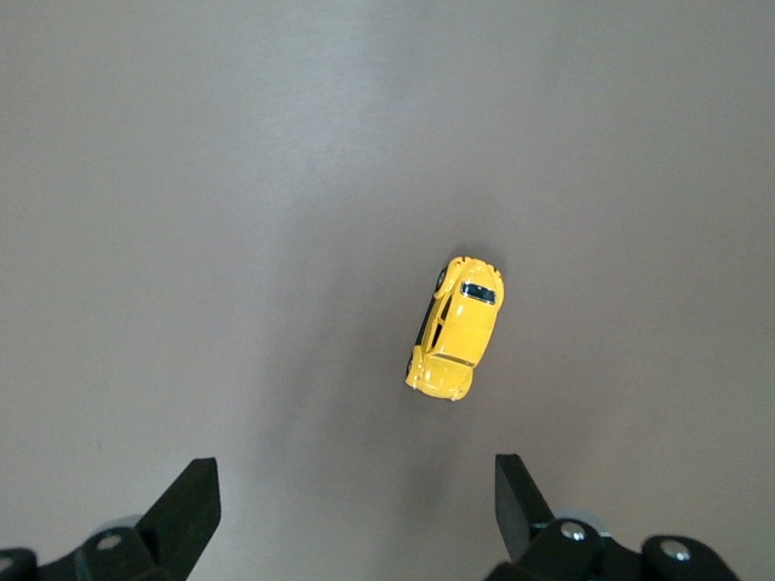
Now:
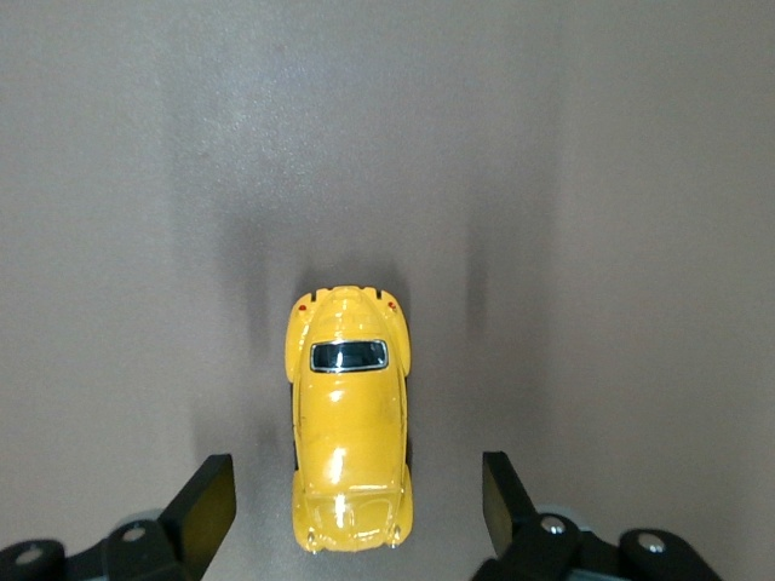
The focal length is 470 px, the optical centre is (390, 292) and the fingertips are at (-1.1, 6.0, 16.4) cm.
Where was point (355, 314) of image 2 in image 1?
[484, 274]
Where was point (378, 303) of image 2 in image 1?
[494, 274]
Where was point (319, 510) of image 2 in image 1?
[430, 364]
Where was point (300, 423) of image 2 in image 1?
[444, 316]
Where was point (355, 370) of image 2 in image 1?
[480, 300]
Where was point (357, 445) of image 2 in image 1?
[466, 336]
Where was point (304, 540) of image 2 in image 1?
[411, 379]
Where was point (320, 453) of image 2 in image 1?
[447, 334]
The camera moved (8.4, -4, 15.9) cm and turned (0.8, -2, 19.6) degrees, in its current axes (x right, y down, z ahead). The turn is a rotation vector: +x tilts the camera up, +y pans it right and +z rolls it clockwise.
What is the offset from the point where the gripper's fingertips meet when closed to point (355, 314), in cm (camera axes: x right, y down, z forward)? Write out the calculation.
Same point in image 1: (484, 274)
Lens distortion: small
With the camera's turn undone = (484, 274) rotated by (-0.8, 2, -19.6) degrees = (490, 247)
Shift in x = 490 - 355 = 135 px
Pixels from centre = 490 - 390 = 100 px
Depth = (focal length * move right - pixels from centre * move ahead) / shift = (470 * 8.4 - 100 * 15.9) / 135 = (3948 - 1590) / 135 = 2358 / 135 = 17.5 cm
Right of the camera = (x - centre x) * depth / focal length = (355 - 390) * 17.5 / 470 = -1.3 cm
Down from the camera = (y - centre y) * depth / focal length = (314 - 292) * 17.5 / 470 = 0.8 cm
From the fingertips = (right, down, depth) - fingertips = (-1.3, 0.8, 17.5) - (-1.1, 6.0, 16.4) = (-0.2, -5.2, 1.1) cm
If I closed now, would that point be between the fingertips? no
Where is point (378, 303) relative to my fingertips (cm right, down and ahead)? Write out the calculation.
Same point in image 1: (494, 274)
Lens distortion: small
With the camera's turn undone = (494, 274) rotated by (-0.8, 2, -19.6) degrees = (500, 243)
Shift in x = 500 - 378 = 122 px
Pixels from centre = 500 - 390 = 110 px
Depth = (focal length * move right - pixels from centre * move ahead) / shift = (470 * 8.4 - 110 * 15.9) / 122 = (3948 - 1749) / 122 = 2199 / 122 = 18.0 cm
Right of the camera = (x - centre x) * depth / focal length = (378 - 390) * 18.0 / 470 = -0.5 cm
Down from the camera = (y - centre y) * depth / focal length = (303 - 292) * 18.0 / 470 = 0.4 cm
From the fingertips = (right, down, depth) - fingertips = (-0.5, 0.4, 18.0) - (-1.1, 6.0, 16.4) = (0.6, -5.6, 1.6) cm
If I closed now, would that point be between the fingertips? no
